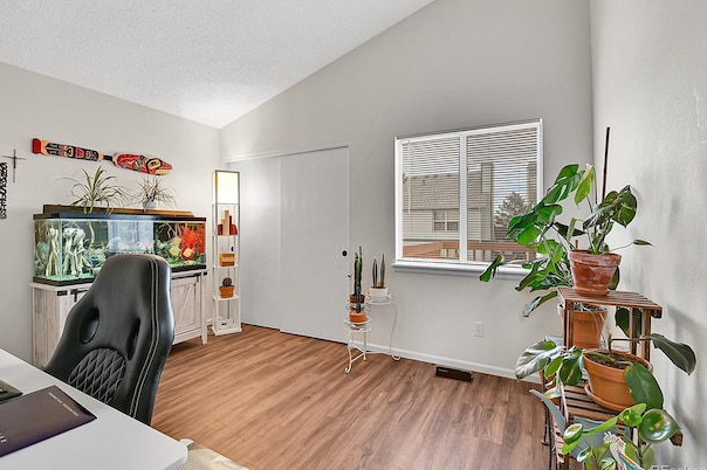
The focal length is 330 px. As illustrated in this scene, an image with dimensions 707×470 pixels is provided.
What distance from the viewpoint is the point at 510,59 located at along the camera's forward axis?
2.63 meters

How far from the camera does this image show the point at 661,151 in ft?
3.82

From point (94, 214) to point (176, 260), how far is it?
0.87 metres

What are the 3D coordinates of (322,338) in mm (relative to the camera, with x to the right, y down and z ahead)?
(-330, 1092, 3536)

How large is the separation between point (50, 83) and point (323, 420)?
341 cm

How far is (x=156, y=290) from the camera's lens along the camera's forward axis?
3.54ft

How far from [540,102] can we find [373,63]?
5.01ft

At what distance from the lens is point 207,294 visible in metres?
3.90

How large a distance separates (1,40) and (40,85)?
430 mm

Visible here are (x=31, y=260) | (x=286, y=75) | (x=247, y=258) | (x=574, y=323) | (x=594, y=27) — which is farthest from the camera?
(x=247, y=258)

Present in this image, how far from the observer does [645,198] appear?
133 centimetres

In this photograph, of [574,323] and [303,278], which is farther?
[303,278]

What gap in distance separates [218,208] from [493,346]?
3247 mm

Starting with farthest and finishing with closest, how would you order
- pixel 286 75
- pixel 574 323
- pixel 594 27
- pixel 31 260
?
pixel 286 75 > pixel 31 260 > pixel 594 27 > pixel 574 323

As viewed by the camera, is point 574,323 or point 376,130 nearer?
point 574,323

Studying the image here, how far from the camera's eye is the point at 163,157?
3578mm

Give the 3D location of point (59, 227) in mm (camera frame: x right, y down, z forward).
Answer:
(-2241, -59, 2529)

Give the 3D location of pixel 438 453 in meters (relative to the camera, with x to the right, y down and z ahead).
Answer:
(0.45, 1.16, 1.80)

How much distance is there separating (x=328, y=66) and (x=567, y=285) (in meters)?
3.02

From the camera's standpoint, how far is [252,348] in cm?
329

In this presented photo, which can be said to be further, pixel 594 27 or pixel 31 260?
pixel 31 260

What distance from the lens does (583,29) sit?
2383 mm

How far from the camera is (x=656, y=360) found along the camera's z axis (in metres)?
1.23
